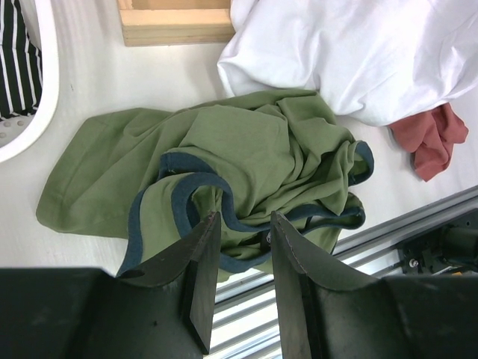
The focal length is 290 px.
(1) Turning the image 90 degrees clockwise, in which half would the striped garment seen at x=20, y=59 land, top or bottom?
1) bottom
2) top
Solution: 2) top
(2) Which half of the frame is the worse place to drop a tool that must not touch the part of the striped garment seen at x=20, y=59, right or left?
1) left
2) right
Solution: 1) left
